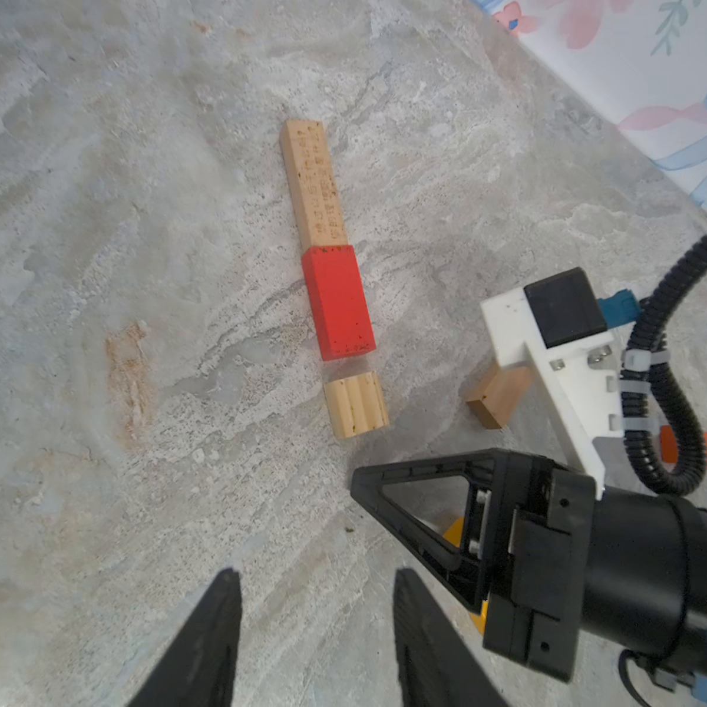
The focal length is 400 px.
In this image, is the wooden block at (356, 406) less than 60 millimeters from the tips of the fingers?
A) No
B) Yes
Answer: A) No
How much lateral travel brings the tool tip in line with the wood block at (498, 391)?
A) left 116 millimeters
B) right 116 millimeters
Answer: B) right 116 millimeters
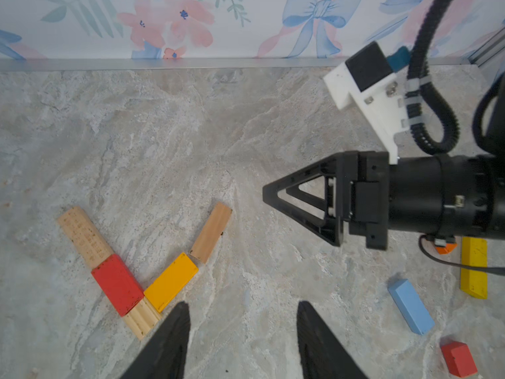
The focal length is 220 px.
In this image, is the yellow block at (166, 286) less than 110 millimeters from the tips of the fingers?
A) No
B) Yes
Answer: A) No
How much lateral travel brings the tool tip in line with the red block at (117, 282)?
A) right 145 millimeters
B) left 145 millimeters
Answer: B) left 145 millimeters
